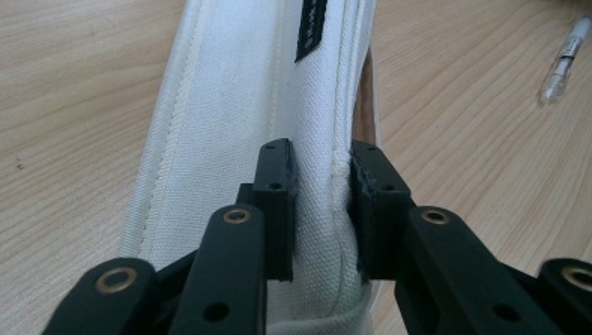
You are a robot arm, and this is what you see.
> What's the range from the camera to the spot at x=543, y=47?
Approximately 27.9 cm
> Is the spot at x=20, y=41 less than 26 cm from the camera?
Yep
> Let me know the depth of the spot at x=392, y=77.
Approximately 21.6 cm
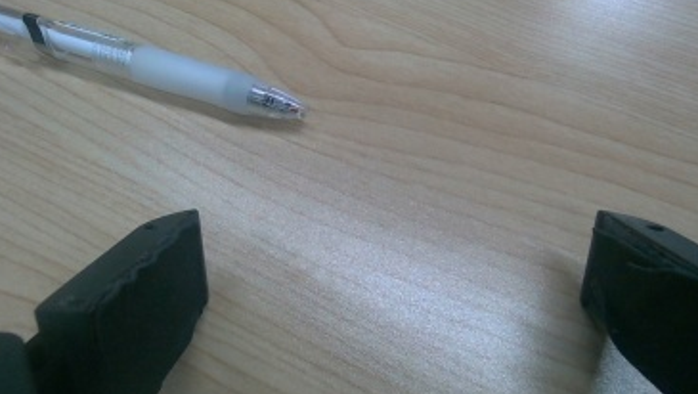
> What's the range from the camera to the spot at x=169, y=306?
Approximately 7.3 cm
> Is the spot at x=18, y=14 less than 20 cm from the camera?
Yep
> Let me know the depth of the spot at x=469, y=293.
Approximately 10.1 cm
